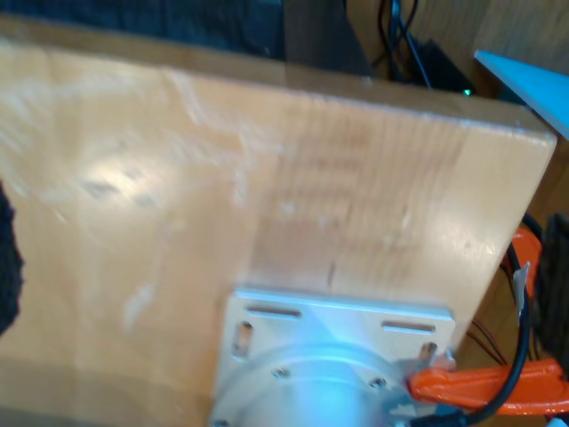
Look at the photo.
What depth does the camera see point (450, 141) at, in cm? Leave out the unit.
25
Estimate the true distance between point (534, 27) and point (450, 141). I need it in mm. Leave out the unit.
914
